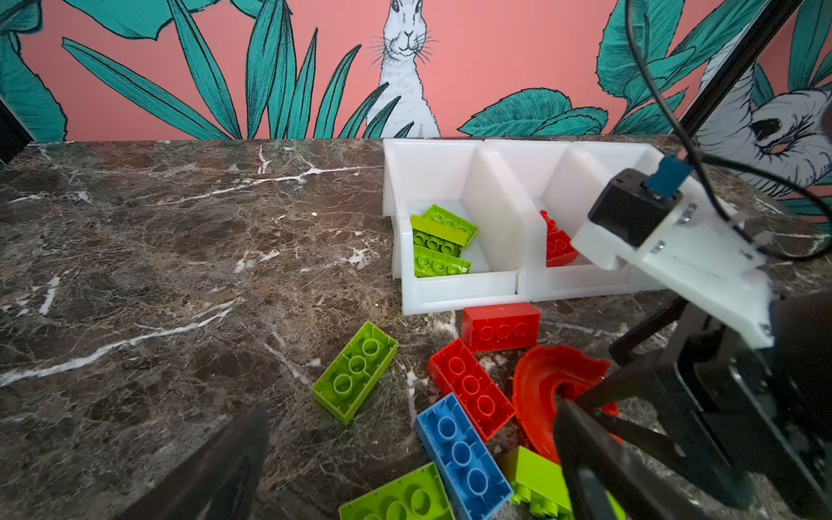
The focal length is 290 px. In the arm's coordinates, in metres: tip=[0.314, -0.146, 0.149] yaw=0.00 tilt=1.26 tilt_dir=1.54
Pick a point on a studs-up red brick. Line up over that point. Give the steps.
Studs-up red brick: pixel (498, 327)
Spot straight below the gripper: (381, 489)
Offset right in the picture: about 0.092 m
Offset up in the picture: about 0.101 m
Picture right, in the arm's axes = (cos(yaw), sin(yaw)) = (cos(0.00), sin(0.00)) = (1.000, 0.000)
Picture up, in the arm's axes = (-sin(yaw), cos(yaw)) = (0.000, 1.000)
Move = offset right * picture right + offset up * picture up = 0.092 * (1.000, 0.000) + 0.101 * (0.000, 1.000) = (0.092, 0.101) m
New position = tip + move = (0.314, -0.146) + (0.092, 0.101) = (0.406, -0.045) m
Distance to move = sqrt(0.092^2 + 0.101^2) = 0.137 m
Lined up before moving (within 0.02 m)? 0.137 >= 0.02, so no
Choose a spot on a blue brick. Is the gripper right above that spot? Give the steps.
Blue brick: pixel (478, 486)
Spot straight below the gripper: (381, 489)
Offset right in the picture: about 0.060 m
Offset up in the picture: about 0.001 m
Picture right, in the arm's axes = (cos(yaw), sin(yaw)) = (cos(0.00), sin(0.00)) = (1.000, 0.000)
Picture up, in the arm's axes = (-sin(yaw), cos(yaw)) = (0.000, 1.000)
Move = offset right * picture right + offset up * picture up = 0.060 * (1.000, 0.000) + 0.001 * (0.000, 1.000) = (0.060, 0.001) m
New position = tip + move = (0.314, -0.146) + (0.060, 0.001) = (0.374, -0.145) m
Distance to move = sqrt(0.060^2 + 0.001^2) = 0.060 m
Lined up (within 0.02 m)? 0.060 >= 0.02, so no
